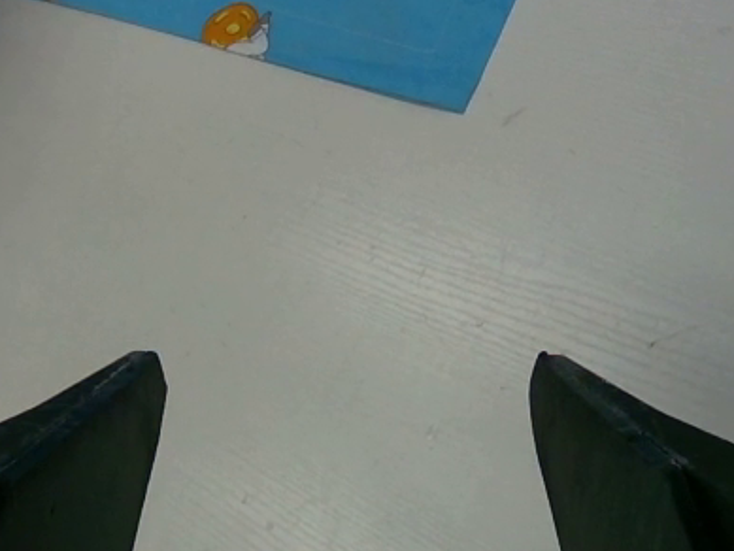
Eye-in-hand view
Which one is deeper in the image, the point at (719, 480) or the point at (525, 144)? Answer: the point at (525, 144)
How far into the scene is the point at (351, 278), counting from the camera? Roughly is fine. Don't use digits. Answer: thirty-five centimetres
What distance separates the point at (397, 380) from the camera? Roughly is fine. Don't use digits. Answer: thirty-three centimetres
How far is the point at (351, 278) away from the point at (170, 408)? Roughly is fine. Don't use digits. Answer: eleven centimetres
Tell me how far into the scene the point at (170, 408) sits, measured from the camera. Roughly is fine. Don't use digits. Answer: thirty-six centimetres
